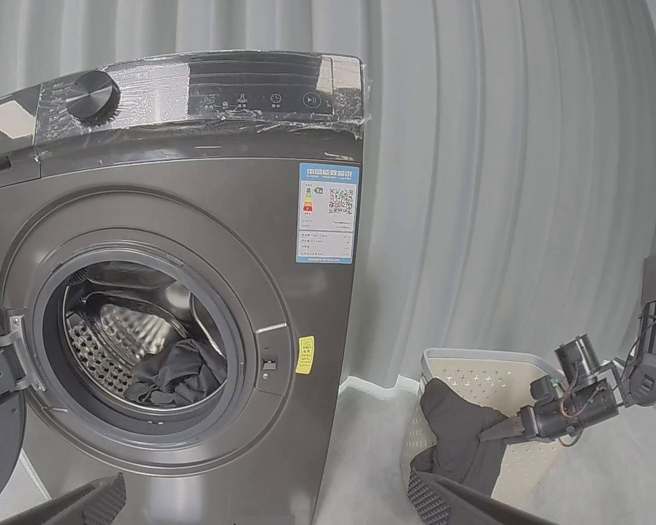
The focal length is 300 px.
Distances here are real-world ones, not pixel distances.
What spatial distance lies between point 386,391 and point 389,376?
0.061 m

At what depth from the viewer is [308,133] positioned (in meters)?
0.322

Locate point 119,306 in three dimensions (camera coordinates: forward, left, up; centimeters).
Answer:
(60.1, 49.2, -9.0)

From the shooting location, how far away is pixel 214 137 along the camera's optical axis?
0.988 feet

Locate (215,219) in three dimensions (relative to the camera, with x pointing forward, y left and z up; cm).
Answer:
(32.6, 12.4, 5.1)

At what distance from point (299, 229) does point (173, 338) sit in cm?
48.0

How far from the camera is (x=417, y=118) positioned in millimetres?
936

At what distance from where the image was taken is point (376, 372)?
111.7 centimetres

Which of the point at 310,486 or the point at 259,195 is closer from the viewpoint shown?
the point at 259,195

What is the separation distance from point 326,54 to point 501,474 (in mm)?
827

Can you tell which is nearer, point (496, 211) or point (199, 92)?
point (199, 92)

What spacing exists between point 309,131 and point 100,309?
25.24 inches

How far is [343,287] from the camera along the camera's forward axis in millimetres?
371

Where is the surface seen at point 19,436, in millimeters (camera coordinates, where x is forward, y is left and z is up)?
(249, 462, -246)

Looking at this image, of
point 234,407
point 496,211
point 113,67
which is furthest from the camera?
point 496,211

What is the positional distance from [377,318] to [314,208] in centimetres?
81.2

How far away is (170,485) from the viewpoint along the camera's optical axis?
1.254ft

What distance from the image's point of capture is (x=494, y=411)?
19.25 inches

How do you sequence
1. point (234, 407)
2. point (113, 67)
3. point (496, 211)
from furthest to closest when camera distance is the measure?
point (496, 211), point (234, 407), point (113, 67)

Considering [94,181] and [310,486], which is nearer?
[94,181]

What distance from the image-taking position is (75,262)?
11.50 inches

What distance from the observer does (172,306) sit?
2.006 ft

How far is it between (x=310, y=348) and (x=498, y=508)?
332 mm
